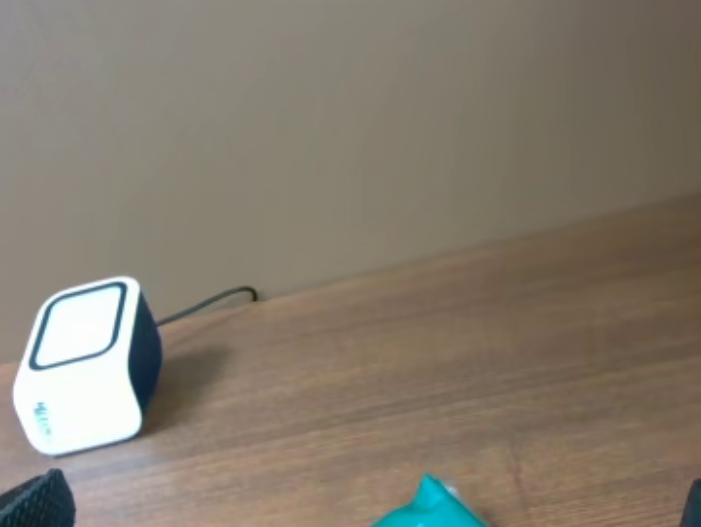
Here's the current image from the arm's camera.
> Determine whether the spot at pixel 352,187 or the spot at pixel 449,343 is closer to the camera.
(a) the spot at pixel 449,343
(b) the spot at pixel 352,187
(a)
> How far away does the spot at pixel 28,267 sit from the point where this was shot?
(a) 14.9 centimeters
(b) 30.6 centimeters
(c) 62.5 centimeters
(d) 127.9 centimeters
(c)
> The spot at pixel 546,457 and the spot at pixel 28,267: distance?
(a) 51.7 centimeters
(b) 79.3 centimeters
(a)
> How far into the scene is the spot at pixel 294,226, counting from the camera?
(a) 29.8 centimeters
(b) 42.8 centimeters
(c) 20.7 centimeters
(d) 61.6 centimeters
(d)
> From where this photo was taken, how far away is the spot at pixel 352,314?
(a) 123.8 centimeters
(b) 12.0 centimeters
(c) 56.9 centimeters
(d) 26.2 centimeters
(c)
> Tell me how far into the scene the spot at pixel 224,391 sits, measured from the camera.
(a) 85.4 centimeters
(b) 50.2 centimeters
(b)
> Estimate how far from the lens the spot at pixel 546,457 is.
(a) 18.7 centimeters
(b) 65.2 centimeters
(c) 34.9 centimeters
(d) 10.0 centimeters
(c)
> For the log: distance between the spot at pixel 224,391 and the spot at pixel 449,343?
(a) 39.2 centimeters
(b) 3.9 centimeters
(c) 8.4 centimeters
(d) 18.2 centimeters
(d)
